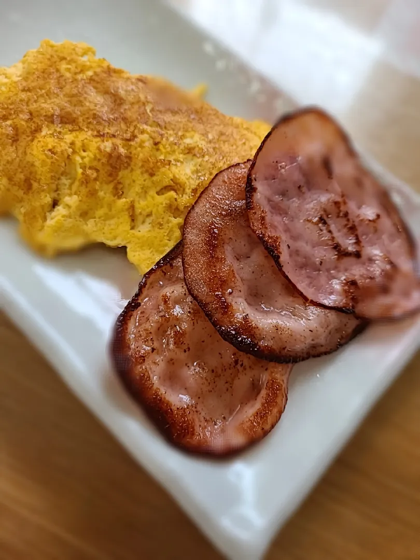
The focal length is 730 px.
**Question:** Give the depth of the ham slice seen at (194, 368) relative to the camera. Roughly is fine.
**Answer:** About 26 centimeters.

